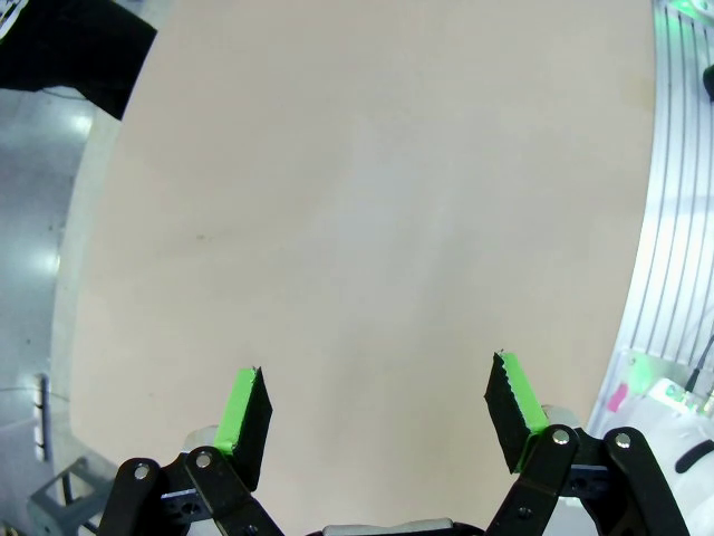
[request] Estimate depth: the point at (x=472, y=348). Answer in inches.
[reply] 14.2
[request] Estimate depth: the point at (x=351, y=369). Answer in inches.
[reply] 15.0
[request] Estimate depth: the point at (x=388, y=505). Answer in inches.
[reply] 14.7
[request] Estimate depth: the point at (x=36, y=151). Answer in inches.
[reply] 62.1
